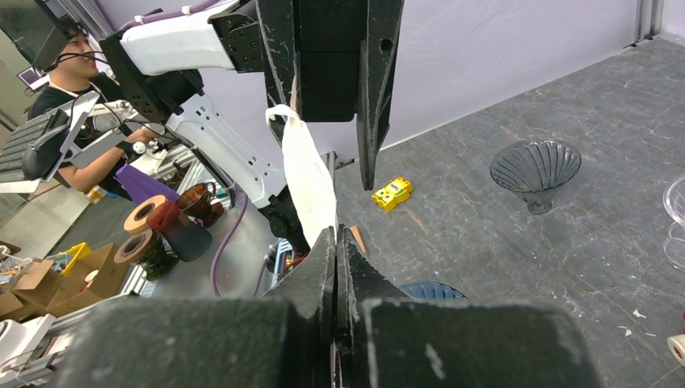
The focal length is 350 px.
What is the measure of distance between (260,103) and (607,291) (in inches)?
28.81

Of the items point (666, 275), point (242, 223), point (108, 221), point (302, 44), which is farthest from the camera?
point (108, 221)

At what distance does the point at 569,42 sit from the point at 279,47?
80.7 cm

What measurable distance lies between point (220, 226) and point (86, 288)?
2.140m

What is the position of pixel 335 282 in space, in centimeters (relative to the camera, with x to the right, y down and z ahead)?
(-0.1, 2.3, 9.2)

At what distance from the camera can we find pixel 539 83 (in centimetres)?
80.1

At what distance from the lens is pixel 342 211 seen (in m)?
0.715

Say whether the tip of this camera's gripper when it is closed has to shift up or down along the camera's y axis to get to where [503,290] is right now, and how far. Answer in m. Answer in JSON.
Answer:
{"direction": "down", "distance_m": 0.107}

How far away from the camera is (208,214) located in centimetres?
90.6

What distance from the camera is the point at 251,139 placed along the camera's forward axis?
883mm

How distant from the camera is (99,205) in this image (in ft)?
12.742

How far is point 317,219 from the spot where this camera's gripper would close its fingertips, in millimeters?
12

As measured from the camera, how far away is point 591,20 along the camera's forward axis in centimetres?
72.2

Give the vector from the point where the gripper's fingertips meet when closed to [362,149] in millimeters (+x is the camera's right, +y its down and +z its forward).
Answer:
(14, -43, 51)

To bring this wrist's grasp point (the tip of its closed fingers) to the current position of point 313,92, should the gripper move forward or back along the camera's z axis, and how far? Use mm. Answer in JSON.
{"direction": "forward", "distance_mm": 90}

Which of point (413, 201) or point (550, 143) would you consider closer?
point (550, 143)

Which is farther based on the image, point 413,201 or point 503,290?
point 413,201

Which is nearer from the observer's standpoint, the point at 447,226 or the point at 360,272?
the point at 360,272

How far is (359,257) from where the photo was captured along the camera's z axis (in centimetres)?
10.6

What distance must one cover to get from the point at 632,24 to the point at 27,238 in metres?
4.776

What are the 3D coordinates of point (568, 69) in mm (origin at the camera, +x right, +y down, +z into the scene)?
(518, -287, 788)

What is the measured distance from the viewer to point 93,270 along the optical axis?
8.392 feet

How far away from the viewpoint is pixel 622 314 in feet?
1.225

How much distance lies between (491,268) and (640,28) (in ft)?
2.163

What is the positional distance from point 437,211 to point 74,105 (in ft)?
2.214

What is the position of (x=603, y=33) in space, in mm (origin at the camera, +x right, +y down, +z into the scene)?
(560, -345, 739)

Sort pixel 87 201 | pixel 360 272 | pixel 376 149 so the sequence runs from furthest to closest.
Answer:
pixel 87 201 > pixel 376 149 > pixel 360 272
